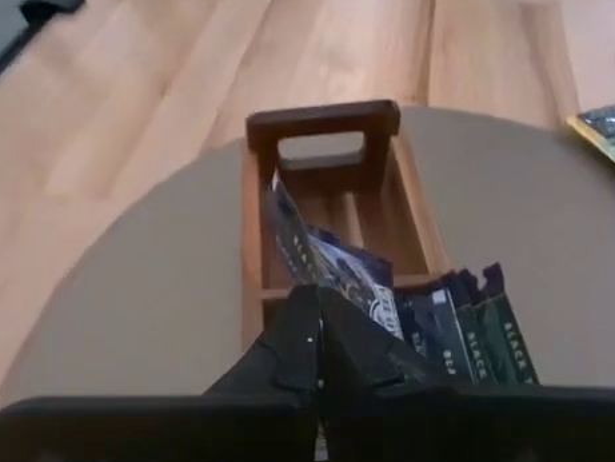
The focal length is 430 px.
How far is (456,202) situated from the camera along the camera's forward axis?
24.2 centimetres

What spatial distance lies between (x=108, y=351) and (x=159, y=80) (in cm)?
20.8

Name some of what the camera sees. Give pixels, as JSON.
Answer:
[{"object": "dark blue tea sachet", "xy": [315, 250]}]

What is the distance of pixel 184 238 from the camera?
233mm

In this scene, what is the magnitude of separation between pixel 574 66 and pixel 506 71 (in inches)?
1.80

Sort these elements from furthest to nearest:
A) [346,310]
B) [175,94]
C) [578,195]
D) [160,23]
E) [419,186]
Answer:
[160,23] > [175,94] > [578,195] > [419,186] > [346,310]

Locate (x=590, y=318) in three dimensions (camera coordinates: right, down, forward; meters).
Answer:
(0.127, 0.039, 0.204)

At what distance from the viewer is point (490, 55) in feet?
1.045

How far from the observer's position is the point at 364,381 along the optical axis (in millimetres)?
64

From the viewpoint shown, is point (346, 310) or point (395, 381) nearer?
point (395, 381)

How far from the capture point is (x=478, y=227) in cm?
23.3

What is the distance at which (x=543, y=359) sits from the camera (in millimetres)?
194

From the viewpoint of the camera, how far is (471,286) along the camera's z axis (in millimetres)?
148

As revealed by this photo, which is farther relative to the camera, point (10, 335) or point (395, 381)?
point (10, 335)

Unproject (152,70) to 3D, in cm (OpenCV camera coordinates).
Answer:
(-12.0, -12.4, 32.4)

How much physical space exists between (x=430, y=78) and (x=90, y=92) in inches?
9.78

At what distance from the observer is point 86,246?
0.233 metres

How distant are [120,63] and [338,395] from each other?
33.9cm
